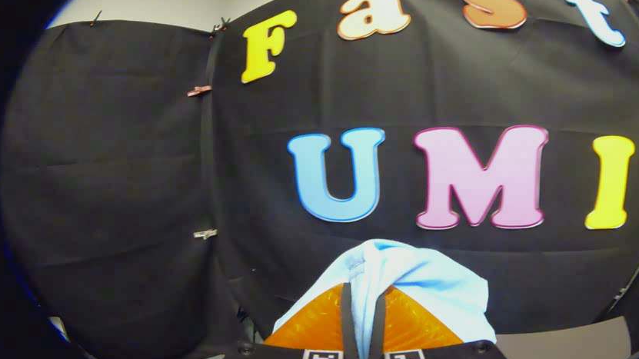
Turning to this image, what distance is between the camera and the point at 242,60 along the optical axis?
37.35 inches

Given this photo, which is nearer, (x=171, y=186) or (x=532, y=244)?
(x=532, y=244)

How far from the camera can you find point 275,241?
93.4 centimetres

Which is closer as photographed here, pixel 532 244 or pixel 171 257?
pixel 532 244

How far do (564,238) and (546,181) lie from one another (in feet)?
0.673

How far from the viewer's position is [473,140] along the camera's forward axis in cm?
54.7

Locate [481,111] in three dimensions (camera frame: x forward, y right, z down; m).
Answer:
(0.524, 0.405, -0.206)

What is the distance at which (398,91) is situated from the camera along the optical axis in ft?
2.082

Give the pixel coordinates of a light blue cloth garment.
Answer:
[430,286]

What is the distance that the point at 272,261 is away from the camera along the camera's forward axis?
3.150 feet

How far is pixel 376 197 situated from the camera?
0.705 metres

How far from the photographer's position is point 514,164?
495mm

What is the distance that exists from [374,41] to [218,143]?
77.8cm

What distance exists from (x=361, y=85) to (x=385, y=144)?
21.6 centimetres

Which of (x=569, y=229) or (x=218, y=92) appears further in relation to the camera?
(x=218, y=92)

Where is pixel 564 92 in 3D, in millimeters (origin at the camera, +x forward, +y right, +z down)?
(382, 625, -276)

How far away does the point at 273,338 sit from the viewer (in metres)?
0.080

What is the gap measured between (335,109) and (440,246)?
1.831 feet

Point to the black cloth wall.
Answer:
[122, 202]
